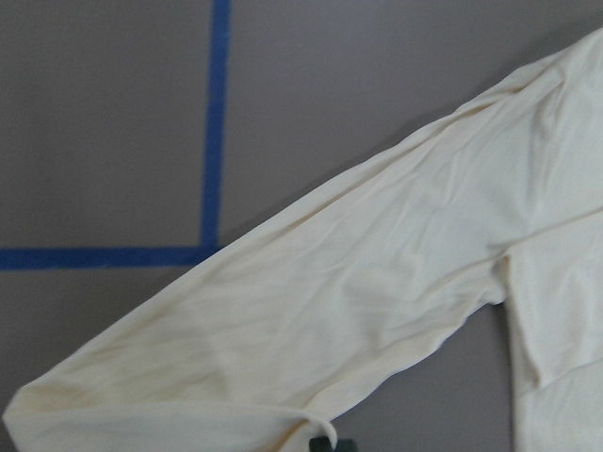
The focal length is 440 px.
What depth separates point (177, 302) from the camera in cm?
22.6

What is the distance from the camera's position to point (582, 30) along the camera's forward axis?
1.128ft

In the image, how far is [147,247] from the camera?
227mm

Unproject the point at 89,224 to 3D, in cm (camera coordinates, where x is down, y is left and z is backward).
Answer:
(-0.2, 10.6, -21.8)

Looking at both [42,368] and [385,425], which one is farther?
[385,425]

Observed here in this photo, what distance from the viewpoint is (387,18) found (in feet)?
0.925

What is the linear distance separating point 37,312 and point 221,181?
0.363ft

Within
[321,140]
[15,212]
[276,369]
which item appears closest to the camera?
[15,212]

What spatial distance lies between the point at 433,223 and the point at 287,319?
0.371 feet

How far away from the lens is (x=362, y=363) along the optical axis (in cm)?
25.8

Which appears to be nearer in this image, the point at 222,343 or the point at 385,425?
the point at 222,343

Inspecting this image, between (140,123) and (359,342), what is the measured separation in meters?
0.172

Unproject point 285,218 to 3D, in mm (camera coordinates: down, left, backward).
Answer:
(-5, 10, -248)

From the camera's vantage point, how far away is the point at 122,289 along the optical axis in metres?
0.222

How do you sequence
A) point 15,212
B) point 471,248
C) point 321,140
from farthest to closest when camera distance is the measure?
point 471,248
point 321,140
point 15,212

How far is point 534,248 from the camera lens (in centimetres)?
31.1

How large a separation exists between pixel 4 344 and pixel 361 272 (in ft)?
0.610

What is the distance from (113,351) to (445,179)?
0.219m

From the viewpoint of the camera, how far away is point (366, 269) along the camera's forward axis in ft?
0.862

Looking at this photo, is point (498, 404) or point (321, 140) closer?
point (321, 140)

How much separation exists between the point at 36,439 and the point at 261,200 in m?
0.158

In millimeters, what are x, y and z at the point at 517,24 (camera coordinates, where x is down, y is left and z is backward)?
(-150, -158, -320)

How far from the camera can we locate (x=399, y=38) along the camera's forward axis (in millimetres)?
285
